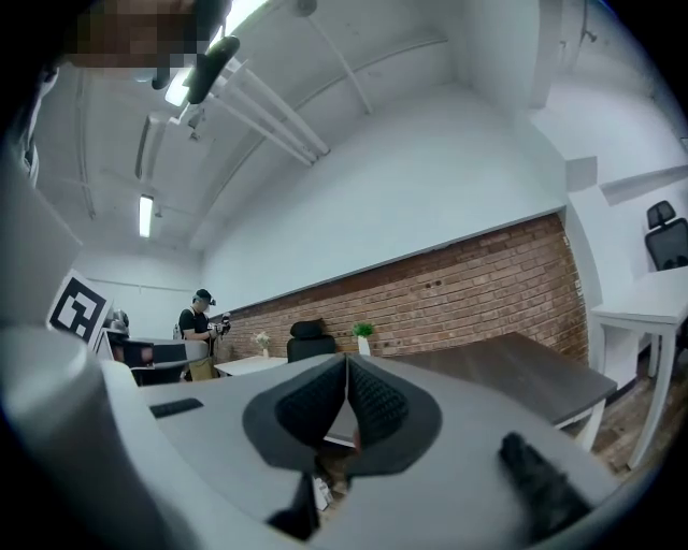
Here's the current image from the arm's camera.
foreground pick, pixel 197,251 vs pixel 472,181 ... Pixel 472,181.
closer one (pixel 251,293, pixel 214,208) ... Pixel 251,293.
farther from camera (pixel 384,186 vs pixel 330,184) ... Pixel 330,184.
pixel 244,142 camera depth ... 1.58 m.
